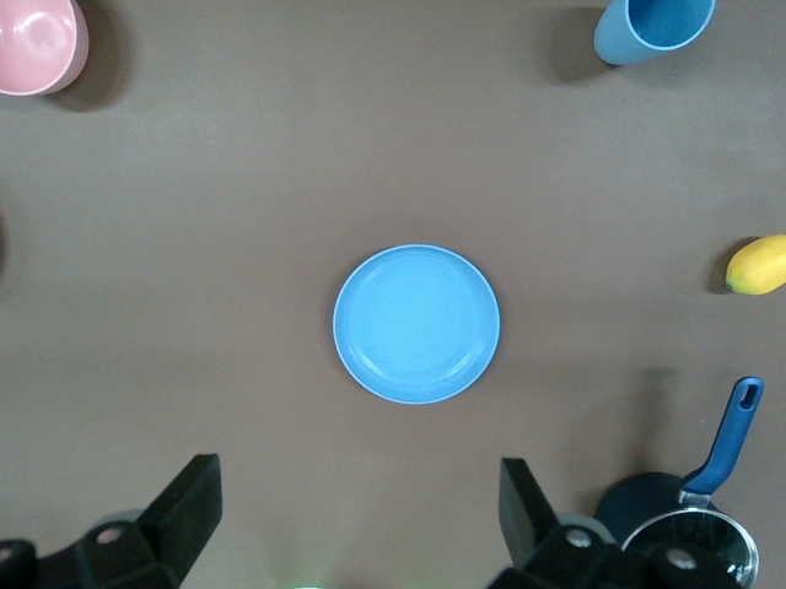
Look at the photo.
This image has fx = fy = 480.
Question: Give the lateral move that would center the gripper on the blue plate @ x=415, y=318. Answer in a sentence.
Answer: Seen from the wrist camera, the blue plate is offset from the fingertips by 4 centimetres right.

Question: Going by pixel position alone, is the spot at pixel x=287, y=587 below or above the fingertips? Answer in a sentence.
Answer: The spot at pixel x=287, y=587 appears below the fingertips in the camera image.

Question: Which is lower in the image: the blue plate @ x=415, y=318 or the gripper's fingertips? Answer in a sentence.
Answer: The gripper's fingertips are lower in the image.

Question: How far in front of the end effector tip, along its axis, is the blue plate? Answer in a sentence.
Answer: Depth-wise, along the approach, the blue plate lies in front of the fingers by 42 centimetres.

